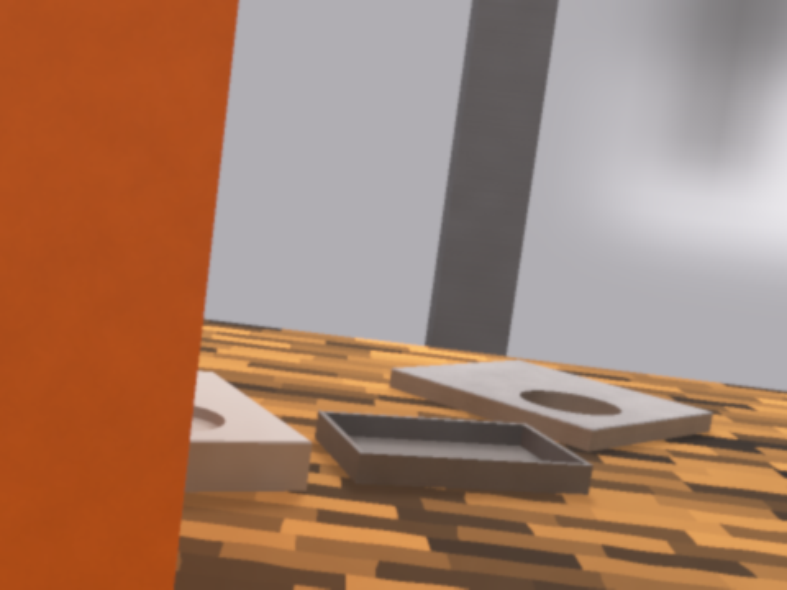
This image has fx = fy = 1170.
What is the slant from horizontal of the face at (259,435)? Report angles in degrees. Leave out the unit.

2

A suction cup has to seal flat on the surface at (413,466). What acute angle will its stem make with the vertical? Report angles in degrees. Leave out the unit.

90

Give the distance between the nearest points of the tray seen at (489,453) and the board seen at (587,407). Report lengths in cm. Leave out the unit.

3

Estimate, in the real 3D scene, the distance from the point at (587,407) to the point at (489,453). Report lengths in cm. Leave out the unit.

11

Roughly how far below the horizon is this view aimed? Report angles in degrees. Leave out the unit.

7

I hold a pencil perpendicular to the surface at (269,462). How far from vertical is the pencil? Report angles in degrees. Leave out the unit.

90

